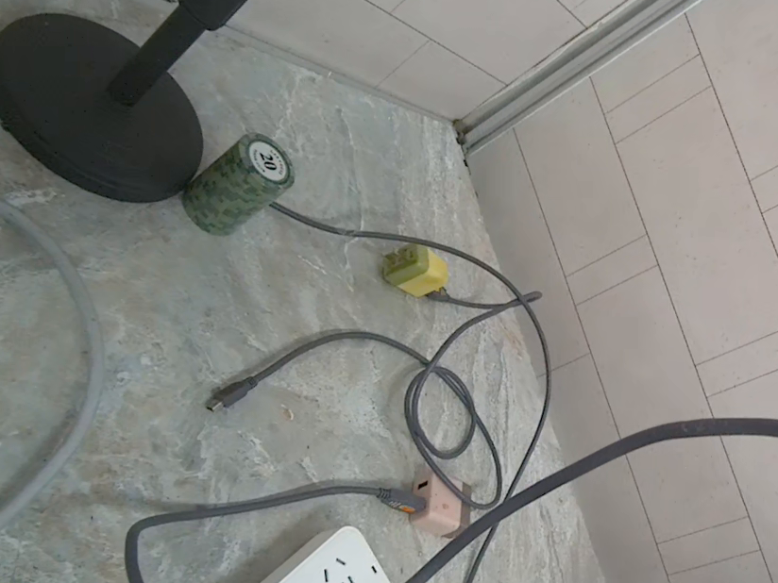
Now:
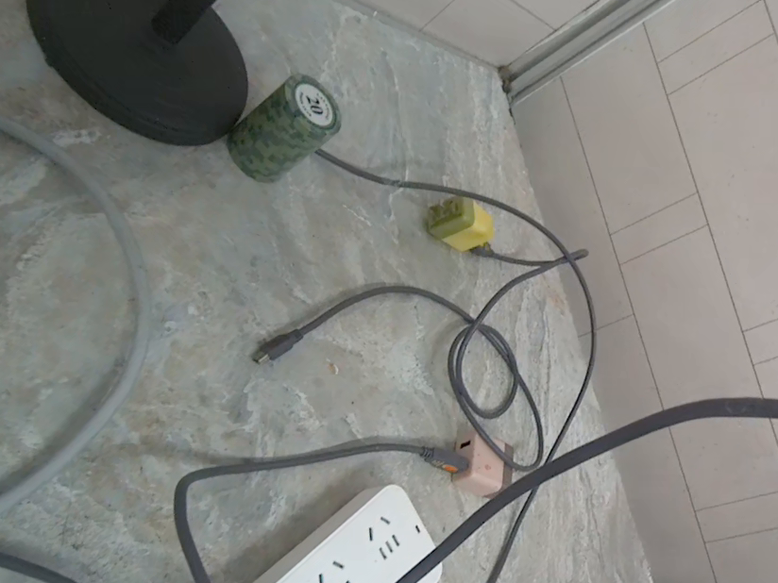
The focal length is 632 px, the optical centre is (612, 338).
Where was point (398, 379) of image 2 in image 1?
[354, 423]
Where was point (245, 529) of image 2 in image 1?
[197, 575]
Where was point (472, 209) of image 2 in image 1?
[426, 256]
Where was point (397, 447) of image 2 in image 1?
[354, 489]
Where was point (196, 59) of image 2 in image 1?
[151, 121]
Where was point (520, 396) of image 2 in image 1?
[478, 436]
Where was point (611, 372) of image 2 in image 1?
[569, 410]
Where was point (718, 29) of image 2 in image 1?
[660, 82]
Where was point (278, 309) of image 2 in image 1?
[232, 358]
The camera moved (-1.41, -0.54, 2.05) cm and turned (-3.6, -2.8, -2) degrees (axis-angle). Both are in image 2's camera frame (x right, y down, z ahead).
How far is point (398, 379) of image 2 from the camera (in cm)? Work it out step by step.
Same point in image 1: (354, 423)
Lens distortion: small
With the camera's turn undone = (354, 423) rotated by (3.6, 2.8, 2) degrees = (389, 373)
Parallax in x = 389 - 398 = -9 px, too small to triangulate
Depth ≈ 47.5 cm
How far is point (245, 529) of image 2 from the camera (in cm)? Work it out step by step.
Same point in image 1: (197, 575)
Lens distortion: small, but non-square pixels can throw off triangulation
Depth ≈ 35.2 cm
